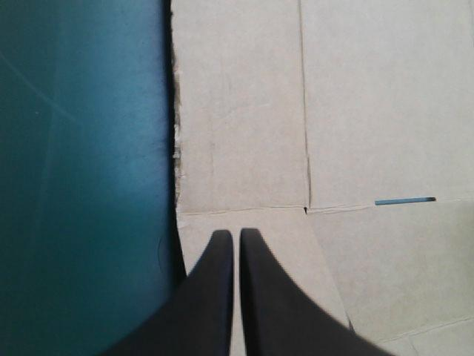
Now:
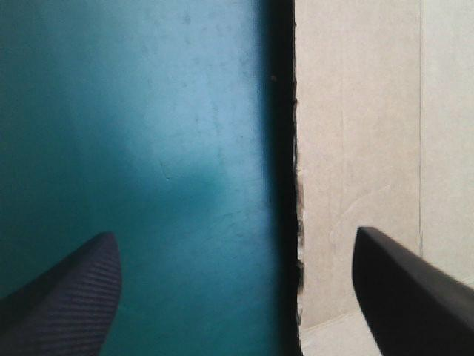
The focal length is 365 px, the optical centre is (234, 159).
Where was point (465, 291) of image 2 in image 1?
on the gripper
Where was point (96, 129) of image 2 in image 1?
out of view
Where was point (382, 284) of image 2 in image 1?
on the gripper
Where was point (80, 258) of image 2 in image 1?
on the gripper
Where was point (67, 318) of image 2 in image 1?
on the gripper
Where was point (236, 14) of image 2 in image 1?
out of view
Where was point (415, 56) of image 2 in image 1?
out of view
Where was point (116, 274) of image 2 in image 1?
on the gripper
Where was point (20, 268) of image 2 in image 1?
out of view
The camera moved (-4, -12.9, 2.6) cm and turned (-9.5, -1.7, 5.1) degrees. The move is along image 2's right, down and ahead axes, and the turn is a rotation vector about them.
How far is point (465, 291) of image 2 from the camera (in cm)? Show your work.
Match in image 1: it moves with the camera, so can't triangulate
Depth by eye ~ 8.0 cm
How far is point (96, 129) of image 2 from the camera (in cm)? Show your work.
Match in image 1: out of view, so can't triangulate
Depth by eye ~ 17.6 cm
